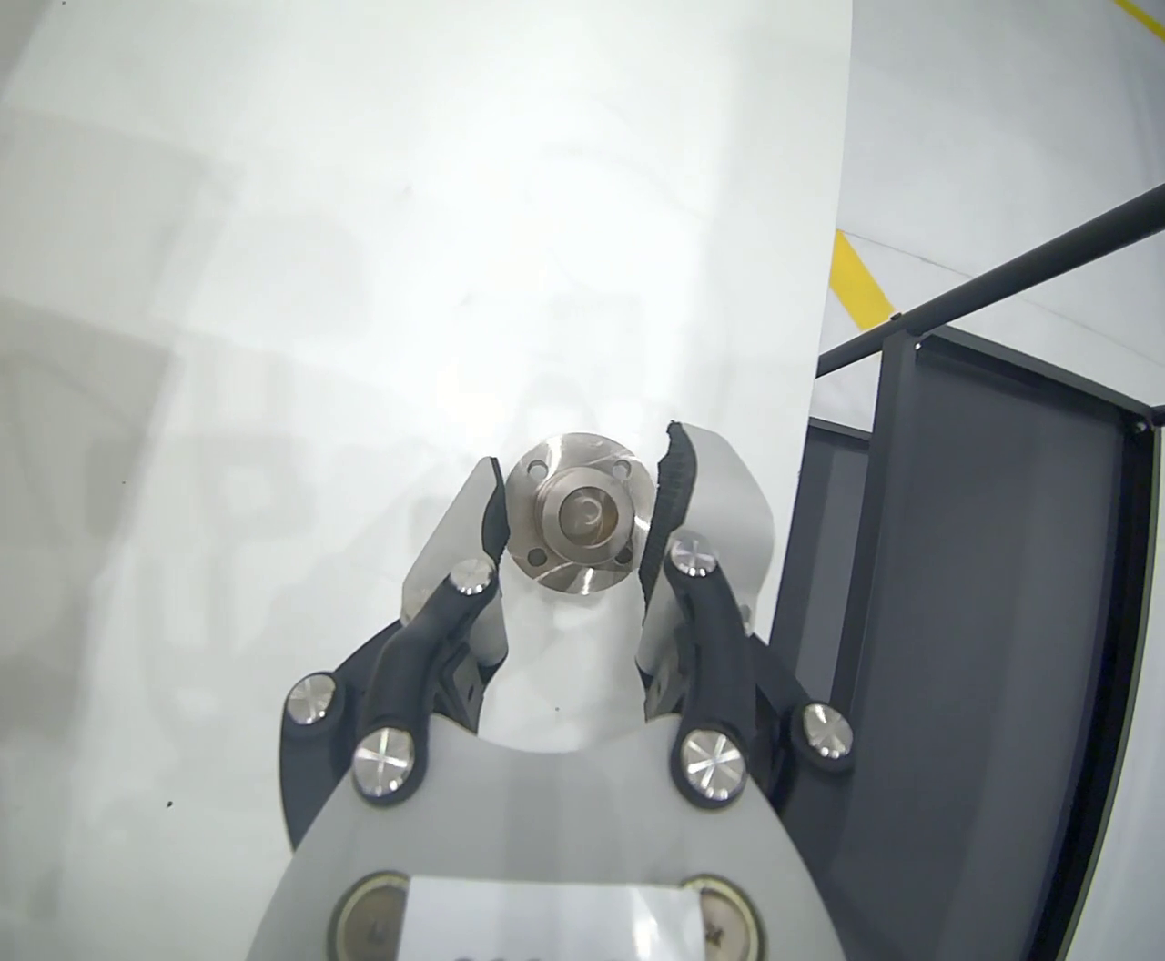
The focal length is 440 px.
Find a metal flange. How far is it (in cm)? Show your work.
Pixel: (582, 547)
Opposite edges: (581, 433), (581, 594)
Span in the image = 594 - 433 = 161 px
Actual span ~ 5.0 cm
Depth = focal length * actual span / span in the image = 440 * 5.0 / 161 = 13.7 cm
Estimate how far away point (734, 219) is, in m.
0.171
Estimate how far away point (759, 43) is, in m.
0.172
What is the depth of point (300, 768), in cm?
6.1
